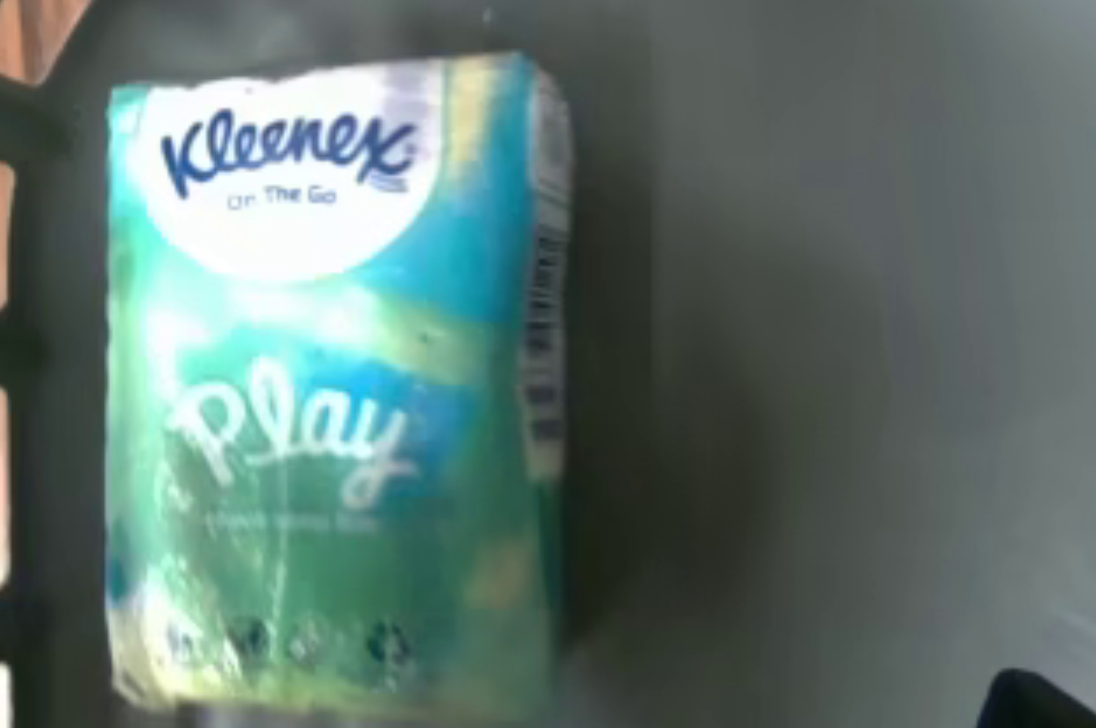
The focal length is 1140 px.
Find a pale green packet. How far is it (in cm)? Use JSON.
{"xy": [337, 201], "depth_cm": 12.6}
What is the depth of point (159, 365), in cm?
13.1
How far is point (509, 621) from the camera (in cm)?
12.4
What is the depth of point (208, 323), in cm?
12.9
